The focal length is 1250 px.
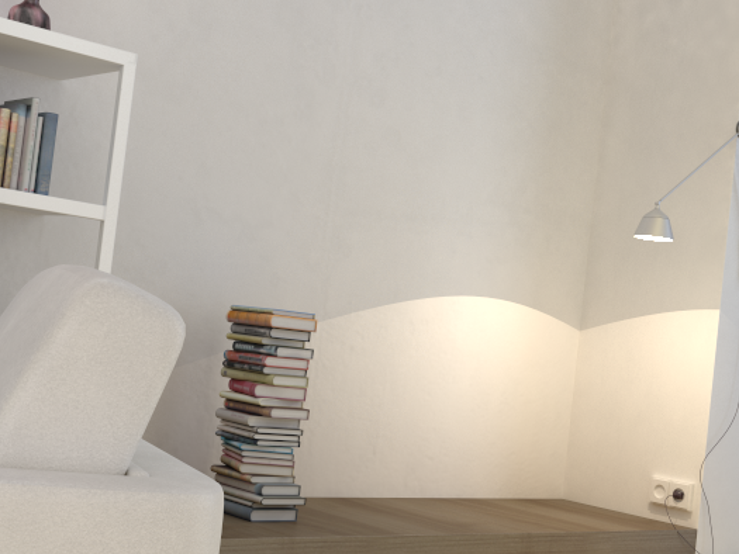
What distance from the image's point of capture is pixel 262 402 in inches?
161

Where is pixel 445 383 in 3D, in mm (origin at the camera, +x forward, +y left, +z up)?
(5288, -317, -447)

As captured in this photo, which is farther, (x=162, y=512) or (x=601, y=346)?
(x=601, y=346)

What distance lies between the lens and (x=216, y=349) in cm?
447

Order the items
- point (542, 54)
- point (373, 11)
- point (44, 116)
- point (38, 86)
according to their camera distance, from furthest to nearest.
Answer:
point (542, 54) > point (373, 11) > point (38, 86) > point (44, 116)

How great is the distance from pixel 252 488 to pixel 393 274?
4.25 ft

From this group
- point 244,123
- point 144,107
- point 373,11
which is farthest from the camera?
point 373,11

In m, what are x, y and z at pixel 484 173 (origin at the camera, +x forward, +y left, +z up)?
(5.40, -0.49, 0.44)

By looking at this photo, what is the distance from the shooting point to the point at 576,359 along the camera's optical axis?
5.88 meters

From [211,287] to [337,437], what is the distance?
2.81 feet

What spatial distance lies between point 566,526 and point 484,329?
0.96 m

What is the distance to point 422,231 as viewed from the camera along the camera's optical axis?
5.16m

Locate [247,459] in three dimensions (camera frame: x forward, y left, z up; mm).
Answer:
(4097, 404, -600)

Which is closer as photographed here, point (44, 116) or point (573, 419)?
point (44, 116)

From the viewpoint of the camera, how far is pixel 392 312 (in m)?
5.06

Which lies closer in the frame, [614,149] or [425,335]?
[425,335]

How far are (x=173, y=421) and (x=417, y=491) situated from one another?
1278 mm

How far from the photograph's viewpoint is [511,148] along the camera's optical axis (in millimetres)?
5507

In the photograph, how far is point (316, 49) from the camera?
4730mm

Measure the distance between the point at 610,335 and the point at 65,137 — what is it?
280 cm

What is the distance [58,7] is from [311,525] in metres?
1.89

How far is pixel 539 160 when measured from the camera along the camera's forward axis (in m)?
5.64

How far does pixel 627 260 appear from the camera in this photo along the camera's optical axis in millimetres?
5735
